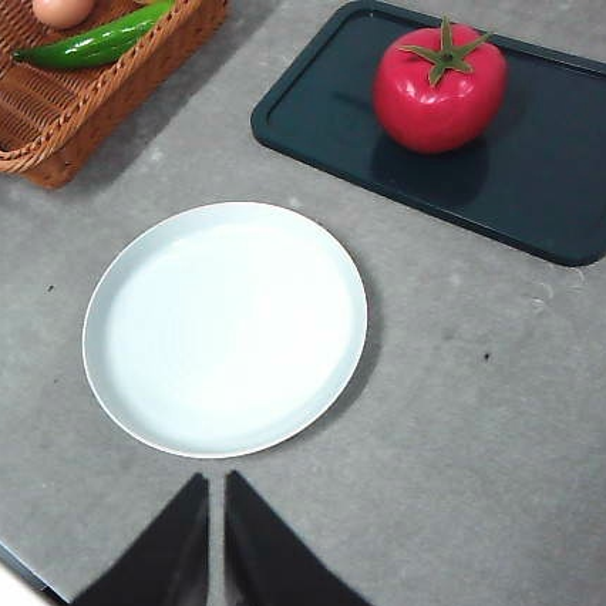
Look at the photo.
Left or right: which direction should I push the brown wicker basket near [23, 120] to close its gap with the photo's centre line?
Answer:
right
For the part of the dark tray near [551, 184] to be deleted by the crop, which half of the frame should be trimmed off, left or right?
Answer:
right
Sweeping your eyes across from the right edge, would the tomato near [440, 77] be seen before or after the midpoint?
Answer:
before
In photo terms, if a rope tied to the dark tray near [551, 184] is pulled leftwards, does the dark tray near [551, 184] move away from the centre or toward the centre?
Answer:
toward the centre
